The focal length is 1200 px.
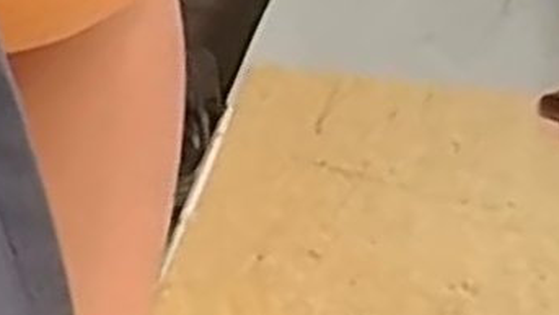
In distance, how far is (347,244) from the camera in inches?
23.03

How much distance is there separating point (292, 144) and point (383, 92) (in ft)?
0.212

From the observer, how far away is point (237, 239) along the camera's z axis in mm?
591

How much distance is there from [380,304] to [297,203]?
8.4 cm

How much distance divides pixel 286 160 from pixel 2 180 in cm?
48.1

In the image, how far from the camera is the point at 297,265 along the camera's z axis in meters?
0.577

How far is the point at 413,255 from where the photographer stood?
1.895 feet

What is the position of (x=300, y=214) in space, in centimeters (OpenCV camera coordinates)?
(1.1, 2.9, 60.6)

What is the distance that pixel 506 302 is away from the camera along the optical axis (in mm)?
552

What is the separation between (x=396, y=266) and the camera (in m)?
0.573

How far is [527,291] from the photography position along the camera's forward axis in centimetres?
55.6

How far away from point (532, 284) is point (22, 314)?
1.373 feet

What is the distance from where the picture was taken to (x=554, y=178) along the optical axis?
62.7 centimetres

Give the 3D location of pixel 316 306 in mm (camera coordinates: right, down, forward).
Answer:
(17, 68, 556)

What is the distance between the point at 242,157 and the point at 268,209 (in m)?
0.048

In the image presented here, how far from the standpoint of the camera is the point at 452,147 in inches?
25.58

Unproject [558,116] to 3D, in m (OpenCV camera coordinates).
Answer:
(0.151, -0.022, 0.655)

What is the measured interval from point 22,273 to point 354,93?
52.1cm
